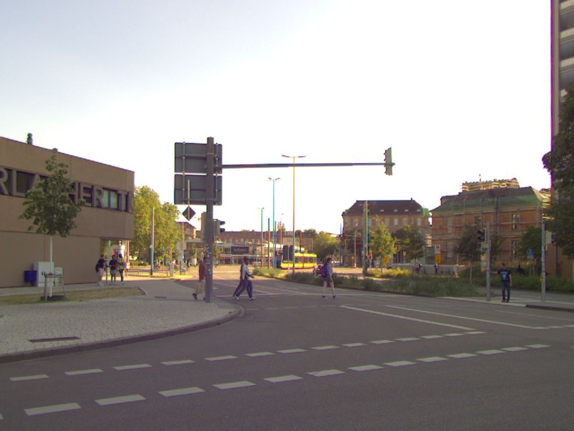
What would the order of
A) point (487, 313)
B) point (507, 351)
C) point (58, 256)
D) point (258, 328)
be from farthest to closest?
1. point (58, 256)
2. point (487, 313)
3. point (258, 328)
4. point (507, 351)

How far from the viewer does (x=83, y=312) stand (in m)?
14.0

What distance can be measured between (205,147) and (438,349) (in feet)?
45.1

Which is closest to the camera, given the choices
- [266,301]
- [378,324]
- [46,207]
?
[378,324]

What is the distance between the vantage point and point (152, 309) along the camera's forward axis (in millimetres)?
14762

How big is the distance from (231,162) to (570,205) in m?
27.1

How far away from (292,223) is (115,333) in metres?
67.9

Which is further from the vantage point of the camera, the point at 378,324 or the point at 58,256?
the point at 58,256

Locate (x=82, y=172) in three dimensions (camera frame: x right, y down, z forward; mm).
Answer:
(-12749, -2625, 31930)

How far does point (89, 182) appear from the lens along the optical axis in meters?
32.7

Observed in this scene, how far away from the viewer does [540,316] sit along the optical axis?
14836mm

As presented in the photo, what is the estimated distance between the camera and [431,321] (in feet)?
41.5

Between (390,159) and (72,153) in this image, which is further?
(72,153)

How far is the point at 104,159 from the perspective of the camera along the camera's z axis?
34.1 metres

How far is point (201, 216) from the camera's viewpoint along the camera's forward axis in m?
20.5

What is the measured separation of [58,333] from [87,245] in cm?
2388

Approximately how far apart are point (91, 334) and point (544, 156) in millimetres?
42133

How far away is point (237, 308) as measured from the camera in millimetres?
16241

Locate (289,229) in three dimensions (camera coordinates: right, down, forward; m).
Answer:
(0.12, 2.05, 77.22)

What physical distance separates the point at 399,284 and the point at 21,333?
2469cm

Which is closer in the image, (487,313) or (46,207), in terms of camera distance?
(487,313)

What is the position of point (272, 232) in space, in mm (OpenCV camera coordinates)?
(-2310, 2413, 76824)

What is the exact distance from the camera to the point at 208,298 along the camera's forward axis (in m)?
19.6
